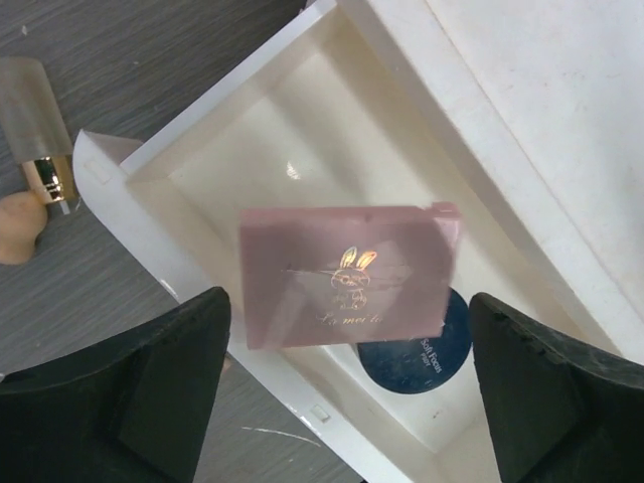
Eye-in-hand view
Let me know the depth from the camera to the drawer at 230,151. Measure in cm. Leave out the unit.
21.9
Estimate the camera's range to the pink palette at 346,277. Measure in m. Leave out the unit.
0.136
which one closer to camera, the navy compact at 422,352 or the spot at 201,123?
spot at 201,123
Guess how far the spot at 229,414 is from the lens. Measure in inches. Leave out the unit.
16.0
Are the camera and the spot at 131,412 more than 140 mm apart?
no
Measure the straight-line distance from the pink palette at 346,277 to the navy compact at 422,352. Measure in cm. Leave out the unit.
10.8
